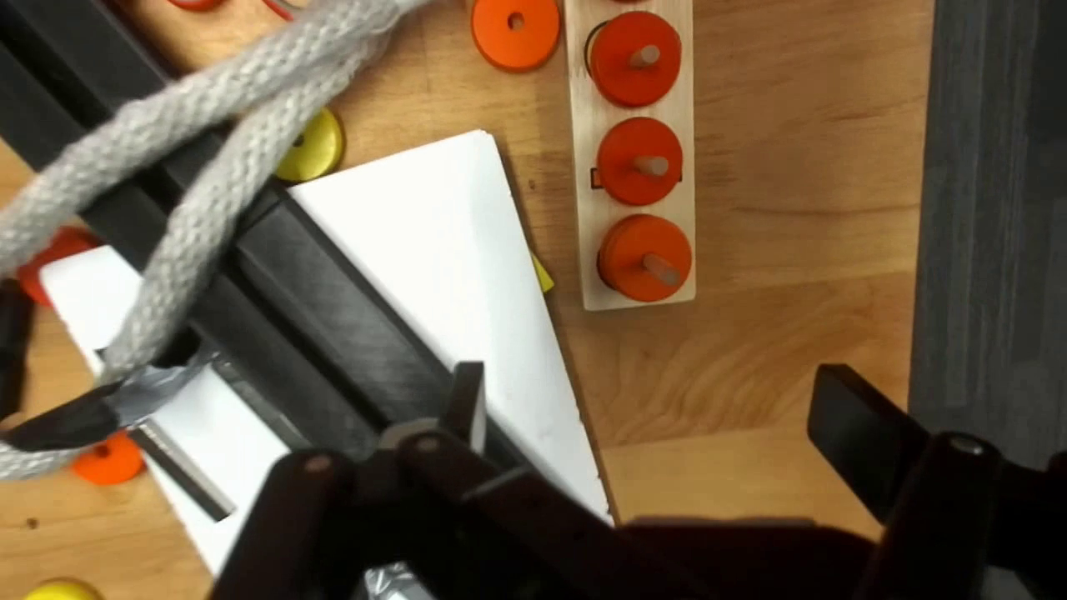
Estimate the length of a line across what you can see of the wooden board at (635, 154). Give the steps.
Physical span ≈ 5.4 cm
Opposite edges: (573, 156), (694, 153)
Apparent span = √((694 - 573)² + (156 - 153)²) = 121 px
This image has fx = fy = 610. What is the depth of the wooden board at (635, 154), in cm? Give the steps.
Distance from the camera = focal length × physical span / apparent span = 610 × 5.4 / 121 = 27.2 cm
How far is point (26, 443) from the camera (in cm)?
21.7
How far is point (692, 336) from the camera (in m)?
0.304
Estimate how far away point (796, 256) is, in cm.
29.8
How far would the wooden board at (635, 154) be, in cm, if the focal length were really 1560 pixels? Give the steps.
Distance from the camera = focal length × physical span / apparent span = 1560 × 5.4 / 121 = 69.6 cm
